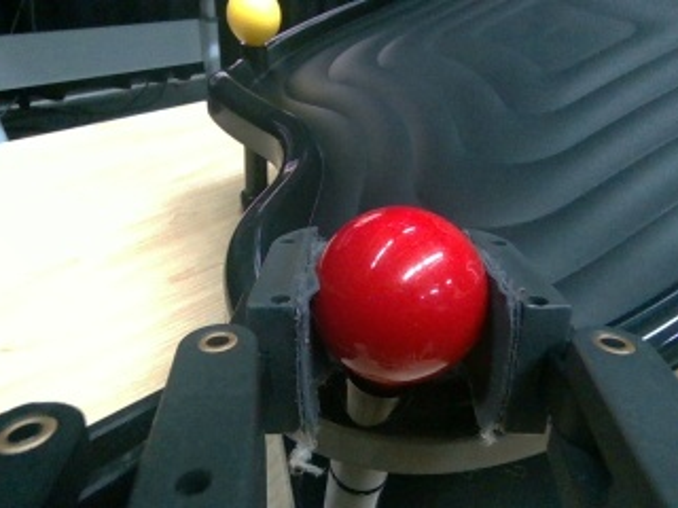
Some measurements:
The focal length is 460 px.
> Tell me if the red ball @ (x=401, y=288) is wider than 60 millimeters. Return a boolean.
false
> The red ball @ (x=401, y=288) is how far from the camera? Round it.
3 inches
